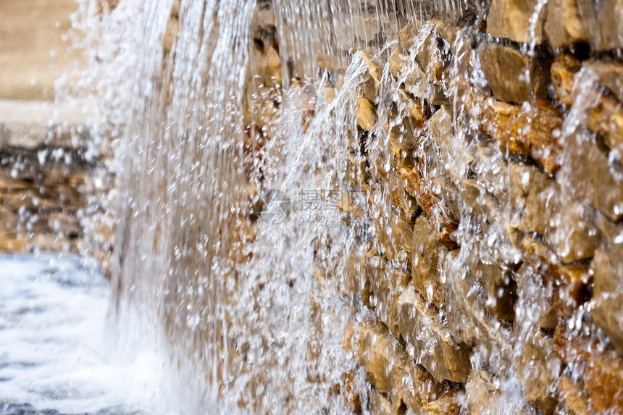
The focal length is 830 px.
Ranking the surface at (445, 208) and the surface at (385, 272) by depth, the farther comes out as the surface at (385, 272).
Along the camera's viewing axis, the rough stone block at (431, 340) is 149 cm out.
Relative to the camera, the brown rock at (395, 371) sits at a depth of 162 cm.
The camera is separated from the surface at (187, 240) by 240 cm.
From the lens, the surface at (501, 143) is about 128 cm away.
